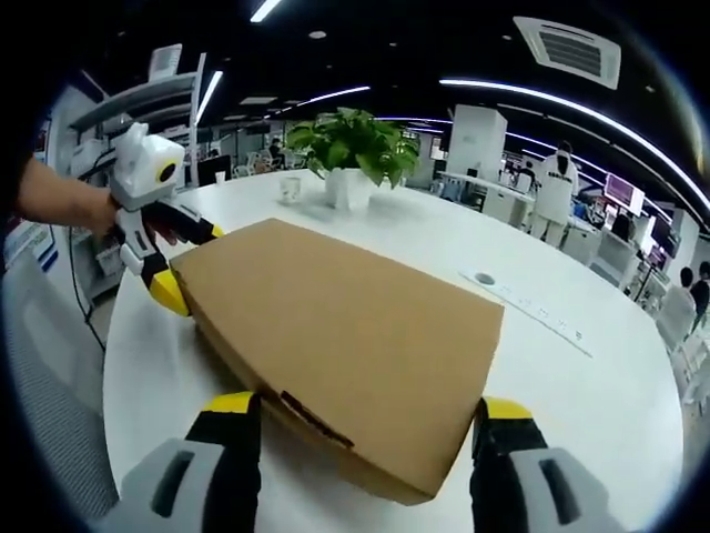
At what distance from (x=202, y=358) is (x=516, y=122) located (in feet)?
21.900

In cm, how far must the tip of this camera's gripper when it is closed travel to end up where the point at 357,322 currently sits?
3.9

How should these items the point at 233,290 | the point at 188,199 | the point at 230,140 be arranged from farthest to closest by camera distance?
the point at 230,140 > the point at 188,199 > the point at 233,290

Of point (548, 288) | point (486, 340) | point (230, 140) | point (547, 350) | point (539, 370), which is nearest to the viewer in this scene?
point (486, 340)

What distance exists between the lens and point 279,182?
1.051 metres

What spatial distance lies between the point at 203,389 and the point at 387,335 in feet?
0.612

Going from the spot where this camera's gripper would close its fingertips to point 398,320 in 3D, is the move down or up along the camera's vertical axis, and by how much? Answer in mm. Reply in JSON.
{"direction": "up", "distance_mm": 36}

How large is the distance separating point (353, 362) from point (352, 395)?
0.019 metres

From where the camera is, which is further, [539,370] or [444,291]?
[539,370]

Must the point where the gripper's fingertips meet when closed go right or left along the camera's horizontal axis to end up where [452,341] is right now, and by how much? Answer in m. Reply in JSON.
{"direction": "right", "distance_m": 0.039}

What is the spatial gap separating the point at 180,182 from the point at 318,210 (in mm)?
1915

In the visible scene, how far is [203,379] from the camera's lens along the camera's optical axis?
178 mm

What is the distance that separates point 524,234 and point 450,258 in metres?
0.526

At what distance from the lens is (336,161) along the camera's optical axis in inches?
19.00

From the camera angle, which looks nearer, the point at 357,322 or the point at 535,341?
the point at 357,322

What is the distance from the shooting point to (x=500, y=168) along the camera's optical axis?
4.287m

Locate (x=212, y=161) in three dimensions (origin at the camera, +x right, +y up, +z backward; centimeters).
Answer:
(-164.5, 135.6, -184.2)

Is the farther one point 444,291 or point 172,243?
point 172,243

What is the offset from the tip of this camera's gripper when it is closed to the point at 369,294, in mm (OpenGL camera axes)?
(-8, 51, -30)

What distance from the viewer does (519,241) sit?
631 mm

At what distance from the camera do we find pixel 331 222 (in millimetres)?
556

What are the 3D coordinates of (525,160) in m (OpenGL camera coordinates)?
(4.250, 3.392, -4.468)

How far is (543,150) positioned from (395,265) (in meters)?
7.002

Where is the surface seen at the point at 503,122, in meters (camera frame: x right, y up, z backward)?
(3.107, 3.734, -3.617)

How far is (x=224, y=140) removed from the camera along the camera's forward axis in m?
4.745

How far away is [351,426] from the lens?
81 millimetres

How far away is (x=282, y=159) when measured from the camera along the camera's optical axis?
523.7 cm
